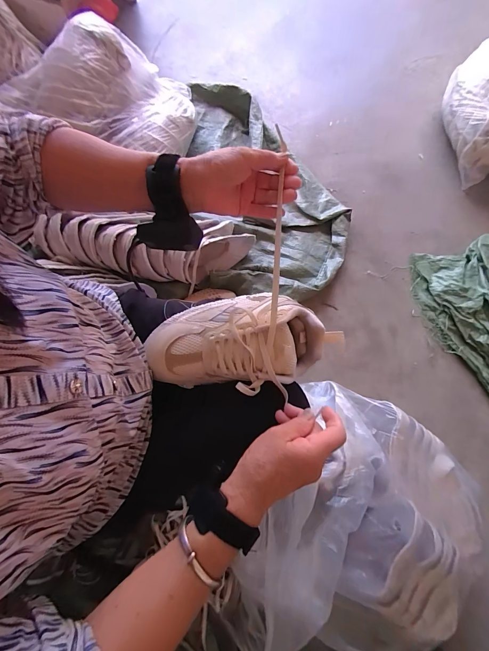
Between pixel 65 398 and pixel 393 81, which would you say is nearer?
pixel 65 398

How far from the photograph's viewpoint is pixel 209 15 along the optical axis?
111.0 centimetres

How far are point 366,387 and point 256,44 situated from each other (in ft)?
4.35

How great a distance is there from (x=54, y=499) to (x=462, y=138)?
1332mm

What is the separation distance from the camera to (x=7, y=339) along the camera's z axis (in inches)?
8.69

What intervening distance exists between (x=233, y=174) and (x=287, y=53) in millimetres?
1149

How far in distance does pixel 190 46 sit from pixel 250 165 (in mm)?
1168

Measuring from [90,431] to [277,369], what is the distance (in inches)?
8.61

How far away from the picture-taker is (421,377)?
85.2cm

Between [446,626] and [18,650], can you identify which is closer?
[18,650]

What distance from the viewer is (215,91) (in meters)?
0.96

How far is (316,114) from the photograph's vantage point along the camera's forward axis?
3.387 feet

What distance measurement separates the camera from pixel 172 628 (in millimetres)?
247

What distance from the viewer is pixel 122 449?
348mm

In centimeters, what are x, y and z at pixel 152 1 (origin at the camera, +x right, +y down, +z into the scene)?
(-35.1, -123.1, 113.2)

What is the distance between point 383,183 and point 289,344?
0.91 metres

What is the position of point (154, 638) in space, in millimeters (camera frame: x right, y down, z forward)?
(-72, 250, 238)

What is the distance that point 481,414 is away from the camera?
0.83m

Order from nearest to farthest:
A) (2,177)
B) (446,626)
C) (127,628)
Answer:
(127,628), (2,177), (446,626)

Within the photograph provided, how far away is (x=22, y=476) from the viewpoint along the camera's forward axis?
0.21 meters

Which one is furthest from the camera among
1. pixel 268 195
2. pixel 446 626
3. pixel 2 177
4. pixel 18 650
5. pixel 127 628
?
pixel 446 626

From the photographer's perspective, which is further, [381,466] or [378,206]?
[378,206]

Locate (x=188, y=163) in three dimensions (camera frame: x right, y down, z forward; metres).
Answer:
(-0.059, -0.171, 0.314)
